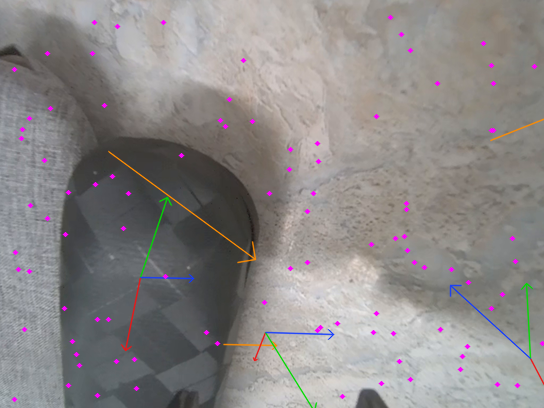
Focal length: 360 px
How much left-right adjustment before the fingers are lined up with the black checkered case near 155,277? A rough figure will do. Something like 36 mm to the left.
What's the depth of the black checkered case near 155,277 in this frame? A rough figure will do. It's about 105 mm away.
